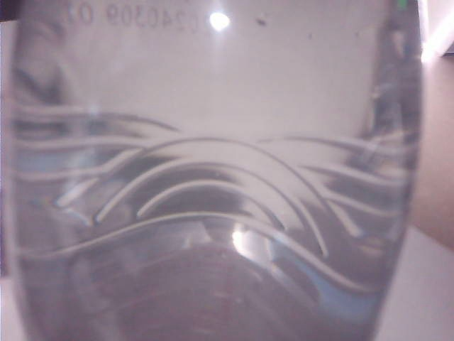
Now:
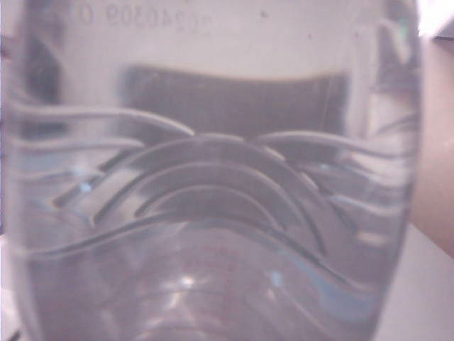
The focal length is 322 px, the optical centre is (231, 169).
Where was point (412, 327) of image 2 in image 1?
[427, 326]
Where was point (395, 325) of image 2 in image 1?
[409, 325]
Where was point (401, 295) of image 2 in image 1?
[414, 297]
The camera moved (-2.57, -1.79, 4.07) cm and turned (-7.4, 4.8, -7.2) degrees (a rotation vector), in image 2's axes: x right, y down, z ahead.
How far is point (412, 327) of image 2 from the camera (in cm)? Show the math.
Same point in image 1: (427, 326)
Lens distortion: small
Without the rotation = (427, 326) rotated by (7.4, -4.8, 7.2) degrees = (366, 291)
Shift in x = 366 - 412 = -46 px
Pixels from centre = 366 - 231 = 135 px
Depth = (focal length * move right - pixels from centre * move ahead) / shift = (322 * (-2.57) - 135 * 4.07) / (-46) = (-827.54 - 549.45) / (-46) = -1376.99 / (-46) = 29.9 cm
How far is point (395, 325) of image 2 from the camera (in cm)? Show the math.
Same point in image 1: (409, 325)
Lens distortion: small
Without the rotation = (409, 325) rotated by (7.4, -4.8, 7.2) degrees = (351, 289)
Shift in x = 351 - 395 = -44 px
Pixels from centre = 351 - 231 = 120 px
Depth = (focal length * move right - pixels from centre * move ahead) / shift = (322 * (-2.57) - 120 * 4.07) / (-44) = (-827.54 - 488.4) / (-44) = -1315.94 / (-44) = 29.9 cm
